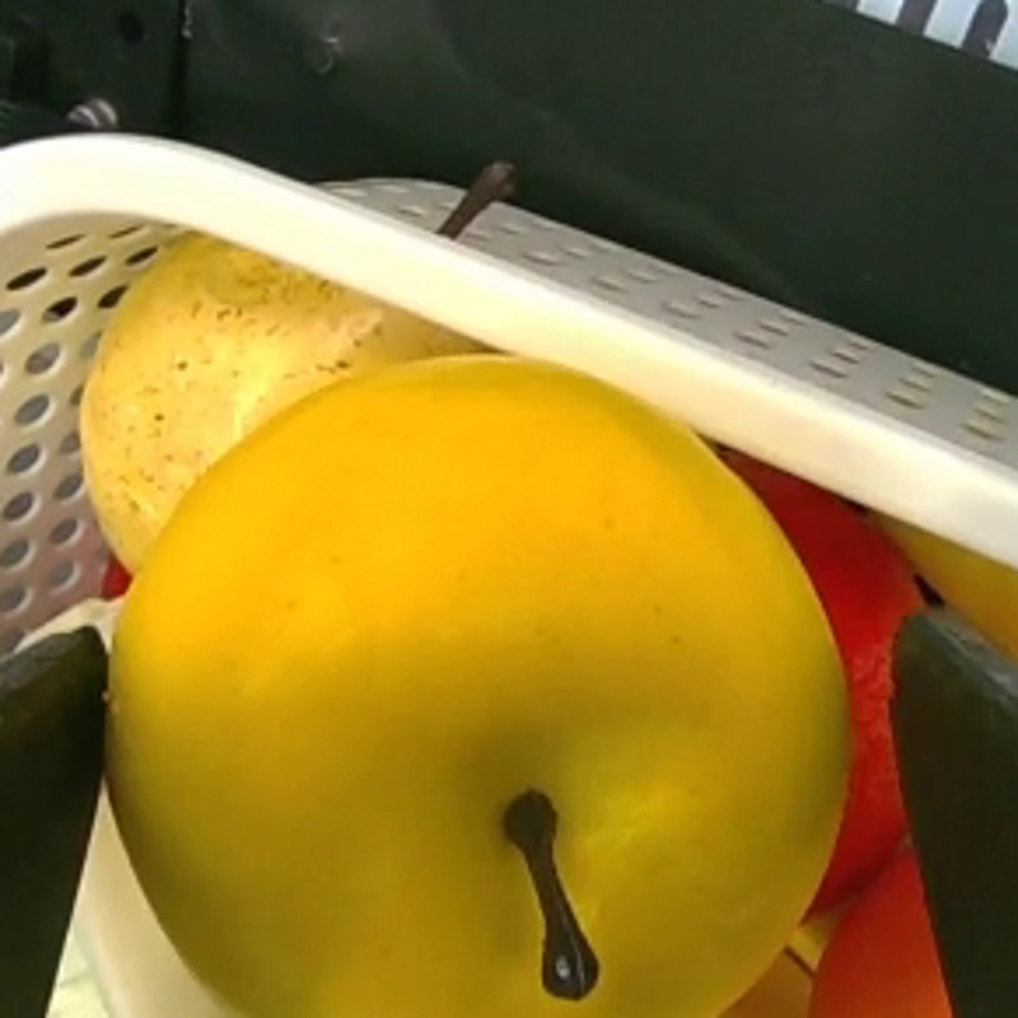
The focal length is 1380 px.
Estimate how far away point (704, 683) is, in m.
0.126
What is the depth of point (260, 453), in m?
0.131
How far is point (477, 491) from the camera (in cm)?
12.4
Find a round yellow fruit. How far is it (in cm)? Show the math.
Location: (481, 739)
Edge pixels: (160, 911), (788, 551)
Size in pixels = √((788 - 160)² + (911 - 551)²) = 724 px
Real size ≈ 7.0 cm
Depth = focal length · real size / size in pixels = 1380 · 7.0 / 724 = 13.3 cm
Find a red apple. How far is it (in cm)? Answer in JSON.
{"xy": [862, 578], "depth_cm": 20.3}
